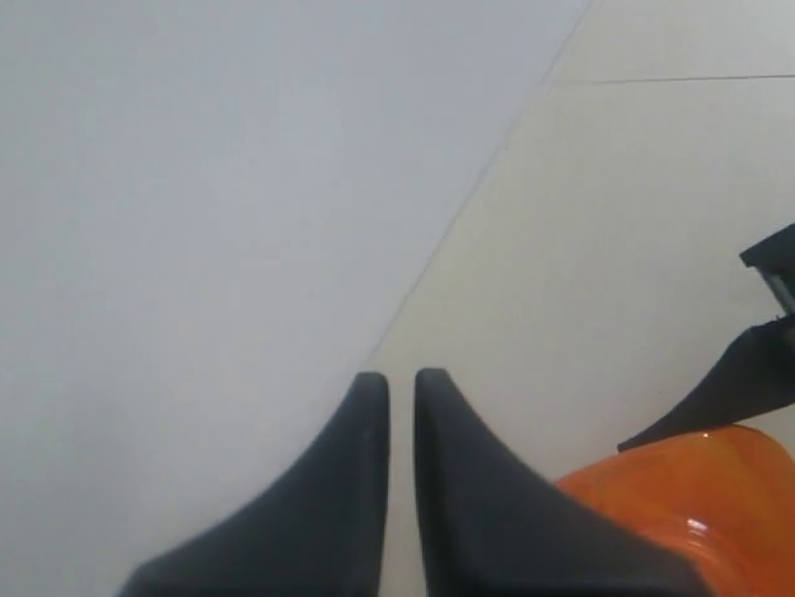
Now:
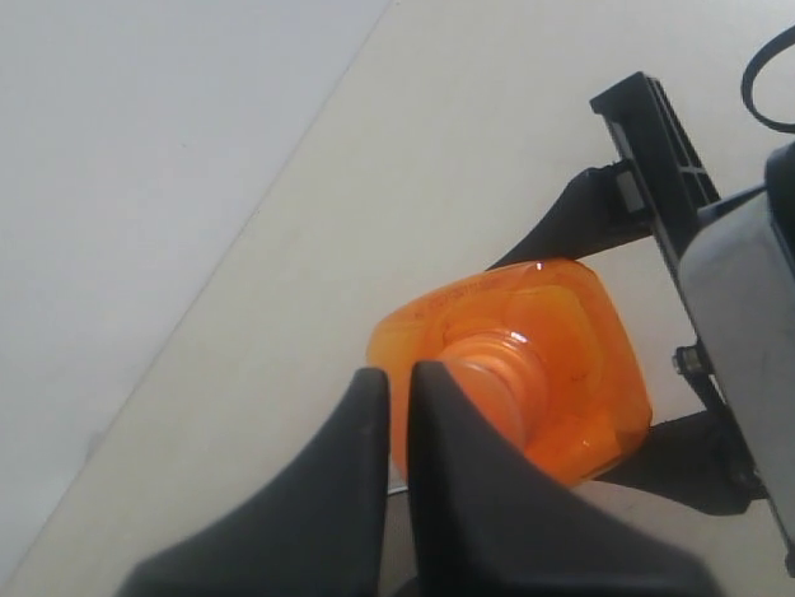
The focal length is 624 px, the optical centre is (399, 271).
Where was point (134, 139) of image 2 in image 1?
[273, 304]
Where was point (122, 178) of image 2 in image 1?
[262, 341]
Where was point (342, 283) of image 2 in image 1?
hidden
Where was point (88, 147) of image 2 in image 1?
[235, 314]
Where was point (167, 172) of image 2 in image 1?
[300, 332]
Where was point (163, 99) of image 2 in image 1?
[300, 267]
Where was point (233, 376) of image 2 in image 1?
hidden
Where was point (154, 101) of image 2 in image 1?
[292, 269]
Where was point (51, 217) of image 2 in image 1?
[200, 380]
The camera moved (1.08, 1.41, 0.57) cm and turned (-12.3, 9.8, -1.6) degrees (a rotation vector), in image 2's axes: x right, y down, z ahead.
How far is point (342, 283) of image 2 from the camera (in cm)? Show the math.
Match in image 1: hidden, so can't triangulate
Depth by eye ~ 46.6 cm
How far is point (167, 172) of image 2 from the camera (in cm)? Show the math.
Match in image 1: (300, 332)
Lens distortion: small
Corrected for the turn = (300, 332) rotated by (12.3, -9.8, 1.6) degrees = (186, 192)
Parallax in y = 192 - 172 = 20 px
Pixels from centre = 192 - 271 = -79 px
Depth = (focal length * move down - pixels from centre * move ahead) / parallax = (624 * 1.41 - (-79) * 0.57) / 20 = (879.84 - (-45.03)) / 20 = 924.87 / 20 = 46.2 cm
